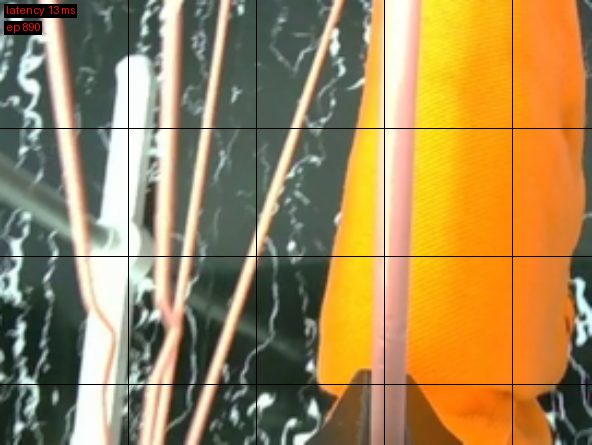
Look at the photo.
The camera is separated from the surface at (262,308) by 21.7 inches.
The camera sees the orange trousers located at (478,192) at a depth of 6.8 inches.
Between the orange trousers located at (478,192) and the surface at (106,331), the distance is 17.6 inches.
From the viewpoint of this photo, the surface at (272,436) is 20.0 inches away.
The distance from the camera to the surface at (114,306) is 22.2 inches.
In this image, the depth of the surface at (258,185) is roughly 23.4 inches.
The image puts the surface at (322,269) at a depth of 21.6 inches.
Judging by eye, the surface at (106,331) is 22.0 inches from the camera.
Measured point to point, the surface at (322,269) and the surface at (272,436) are 5.5 inches apart.
